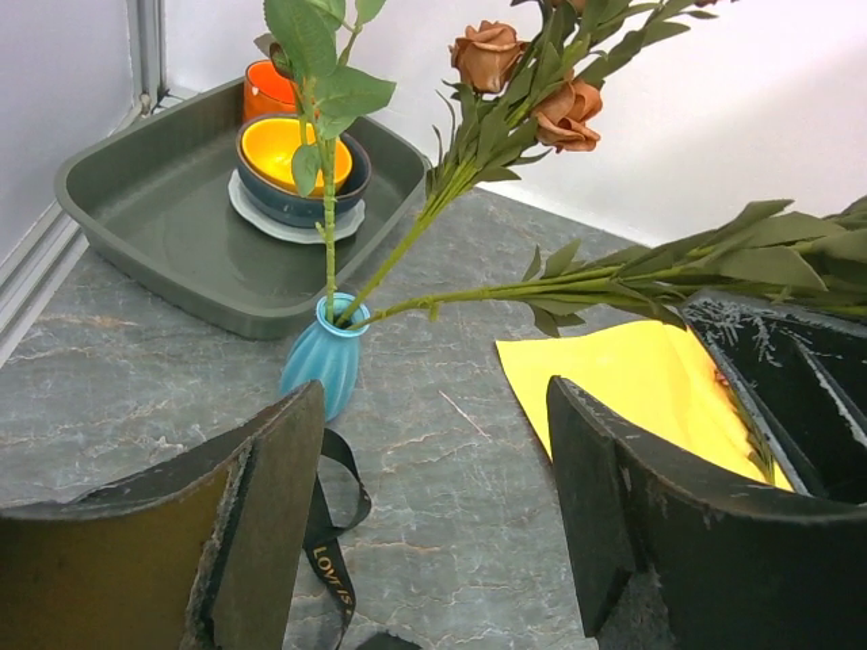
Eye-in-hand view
A tight bounding box around the black ribbon located at (323, 551) must grow to also include the bloom located at (485, 54). Which side edge has to be pushed outward, the right or left one?
A. right
B. left
A. right
If the arm picks up the bloom located at (485, 54) and sets it down on the black ribbon located at (323, 551), is its sideways motion in the image rightward?
A. no
B. yes
A. no
Suppose the vase located at (327, 351) is slid to the left in the camera's view while the gripper stays still. Relative to the gripper, is the vase located at (327, 351) moving toward it or away from it?
A. toward it
B. away from it
B. away from it
